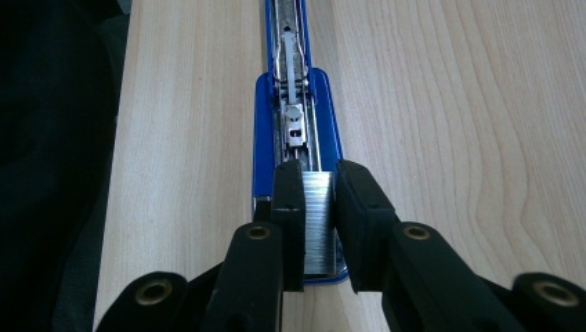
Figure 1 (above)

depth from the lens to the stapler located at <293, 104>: 0.169 m
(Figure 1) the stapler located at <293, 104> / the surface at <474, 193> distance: 0.120 m
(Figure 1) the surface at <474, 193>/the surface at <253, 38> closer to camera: the surface at <474, 193>
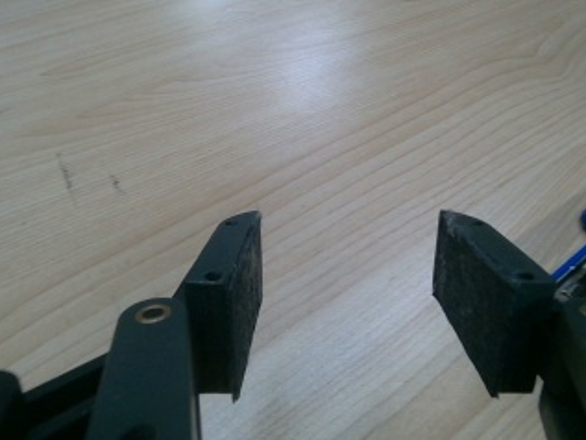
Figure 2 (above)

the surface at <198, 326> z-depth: 0.076 m
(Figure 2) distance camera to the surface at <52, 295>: 0.172 m
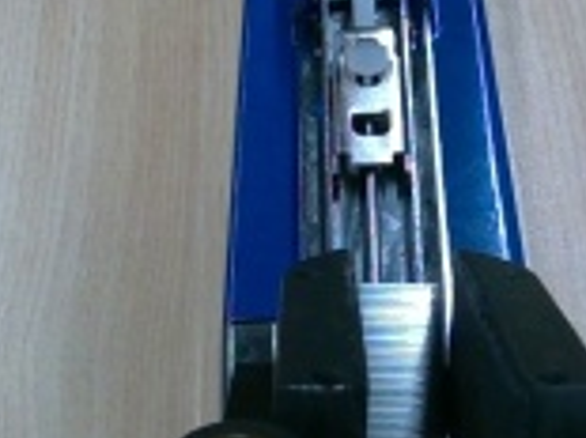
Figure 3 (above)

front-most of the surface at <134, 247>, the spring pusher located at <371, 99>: the spring pusher located at <371, 99>
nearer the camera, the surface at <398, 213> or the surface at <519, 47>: the surface at <398, 213>
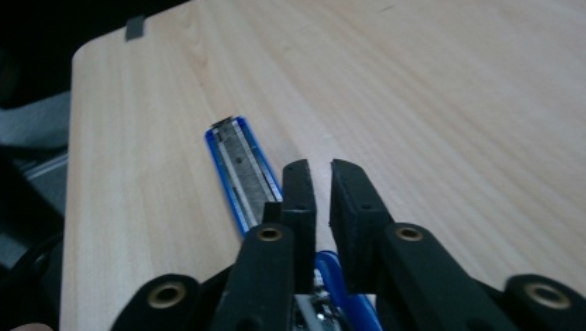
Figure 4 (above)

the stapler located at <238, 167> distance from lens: 0.153 m
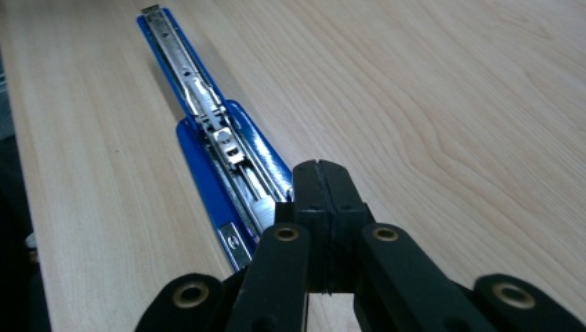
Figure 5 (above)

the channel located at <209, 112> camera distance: 0.180 m
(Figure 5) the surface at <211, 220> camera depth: 0.172 m
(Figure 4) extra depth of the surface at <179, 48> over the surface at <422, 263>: 0.245 m
